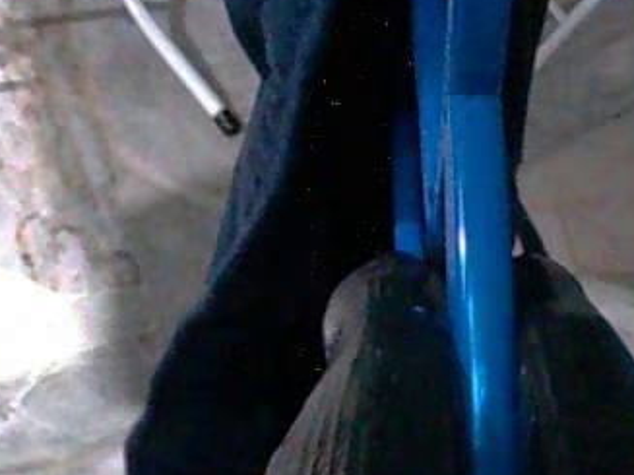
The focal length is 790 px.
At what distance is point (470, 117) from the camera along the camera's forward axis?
0.250 feet

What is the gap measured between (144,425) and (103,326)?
0.756 m

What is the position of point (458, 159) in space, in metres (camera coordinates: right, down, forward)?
(0.014, -0.007, 0.075)

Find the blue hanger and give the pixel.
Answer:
(481, 204)

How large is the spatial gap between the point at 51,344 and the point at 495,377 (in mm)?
834

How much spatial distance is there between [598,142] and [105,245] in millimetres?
669

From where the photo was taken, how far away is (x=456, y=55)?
0.250ft

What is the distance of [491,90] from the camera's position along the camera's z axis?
0.253ft

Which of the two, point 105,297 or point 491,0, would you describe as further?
point 105,297

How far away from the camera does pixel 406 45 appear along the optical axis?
0.358 feet

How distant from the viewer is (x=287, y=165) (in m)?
0.111

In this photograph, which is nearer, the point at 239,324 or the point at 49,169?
the point at 239,324

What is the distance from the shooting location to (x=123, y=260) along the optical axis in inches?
35.71

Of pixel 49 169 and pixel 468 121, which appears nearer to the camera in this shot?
pixel 468 121

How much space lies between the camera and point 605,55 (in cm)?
120.0

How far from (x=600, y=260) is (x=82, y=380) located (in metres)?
0.615

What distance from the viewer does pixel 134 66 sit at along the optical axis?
1097mm

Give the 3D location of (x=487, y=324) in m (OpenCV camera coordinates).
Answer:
(0.015, 0.008, 0.068)
